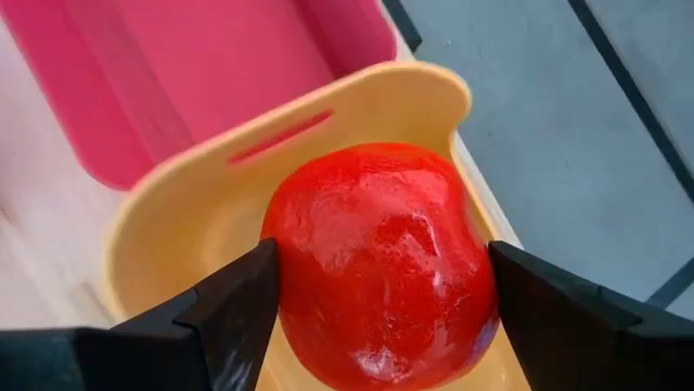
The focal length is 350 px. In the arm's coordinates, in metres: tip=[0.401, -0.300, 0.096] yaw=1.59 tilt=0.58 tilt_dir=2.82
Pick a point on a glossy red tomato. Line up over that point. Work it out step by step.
Glossy red tomato: at (374, 261)
Where the gripper would land: (386, 258)
Gap right in the picture ≈ -0.010 m
Gap up in the picture ≈ -0.001 m
Picture right, in the arm's axes = (cos(yaw), sin(yaw)) = (cos(1.59), sin(1.59)) = (-0.019, 1.000)
Picture up, in the arm's axes = (-sin(yaw), cos(yaw)) = (-1.000, -0.019)
Move = gap right · picture right + gap up · picture up = -0.010 · (-0.019, 1.000) + (-0.001) · (-1.000, -0.019) = (0.001, -0.010) m
Target = tip + move = (0.401, -0.300) + (0.001, -0.010) = (0.402, -0.310) m
Distance to move = √(0.001² + (-0.010)²) = 0.010 m
Lined up to begin with (within 0.02 m)? 0.010 < 0.02, so yes
